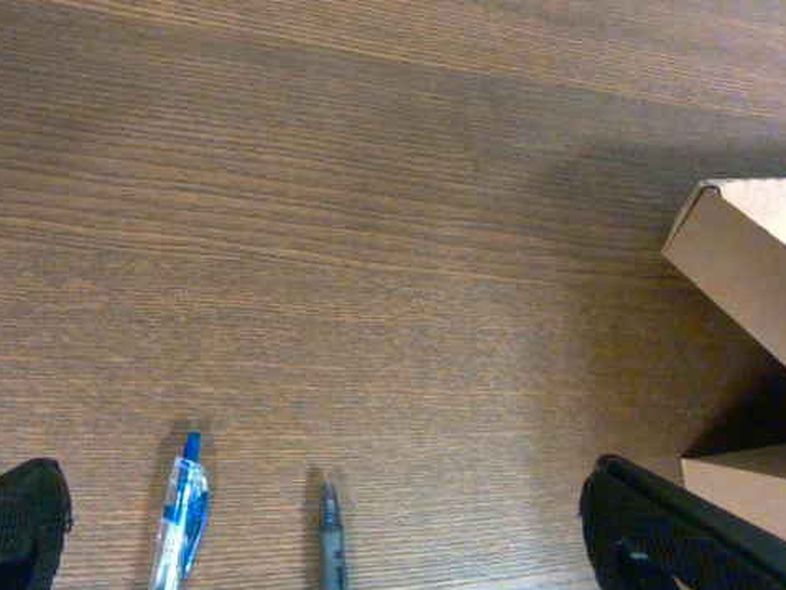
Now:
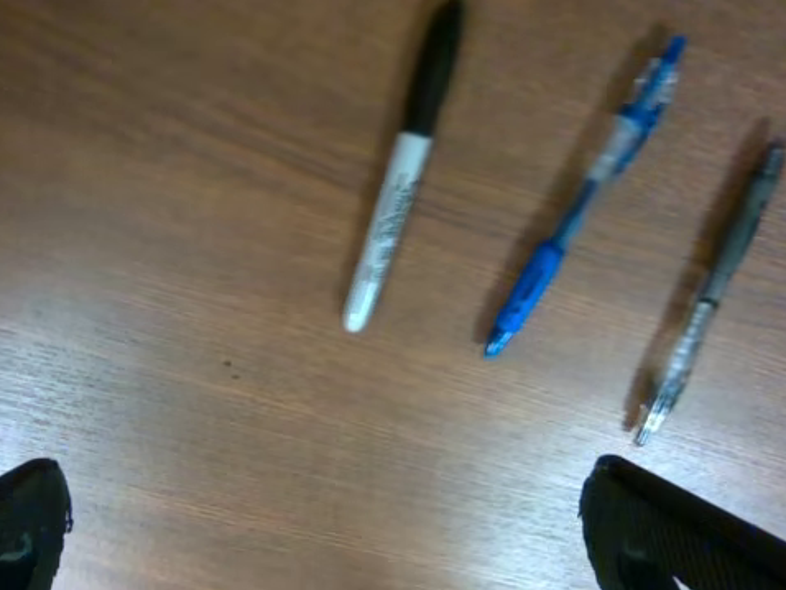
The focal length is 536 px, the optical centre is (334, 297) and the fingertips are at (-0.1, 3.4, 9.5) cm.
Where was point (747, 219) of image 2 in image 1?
[331, 570]
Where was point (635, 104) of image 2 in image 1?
[174, 504]
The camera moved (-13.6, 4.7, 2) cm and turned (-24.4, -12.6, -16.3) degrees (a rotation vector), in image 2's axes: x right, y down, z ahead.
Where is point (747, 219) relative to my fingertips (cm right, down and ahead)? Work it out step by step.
In image 1: (331, 570)
Lens distortion: small
With the camera's turn undone = (331, 570) rotated by (24.4, 12.6, 16.3) degrees = (406, 330)
Disparity in x = 406 - 747 = -341 px
Pixels from centre = 406 - 334 = 72 px
Depth = (focal length * move right - pixels from centre * move ahead) / disparity = (536 * (-13.6) - 72 * 2) / (-341) = (-7289.6 - 144) / (-341) = -7433.6 / (-341) = 21.8 cm
Right of the camera ~ 17.0 cm
Down from the camera ~ -3.2 cm
Offset = (right, down, depth) - fingertips = (17.0, -3.2, 21.8) - (-0.1, 3.4, 9.5) = (17.1, -6.6, 12.3) cm
Would the fingertips close on that exact spot? no
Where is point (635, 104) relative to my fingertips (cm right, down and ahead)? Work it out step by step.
In image 1: (174, 504)
Lens distortion: small
With the camera's turn undone = (174, 504) rotated by (24.4, 12.6, 16.3) degrees = (286, 233)
Disparity in x = 286 - 635 = -349 px
Pixels from centre = 286 - 334 = -48 px
Depth = (focal length * move right - pixels from centre * move ahead) / disparity = (536 * (-13.6) - (-48) * 2) / (-349) = (-7289.6 - (-96)) / (-349) = -7193.6 / (-349) = 20.6 cm
Right of the camera ~ 11.7 cm
Down from the camera ~ -7.5 cm
Offset = (right, down, depth) - fingertips = (11.7, -7.5, 20.6) - (-0.1, 3.4, 9.5) = (11.8, -10.9, 11.1) cm
Would the fingertips close on that exact spot? no
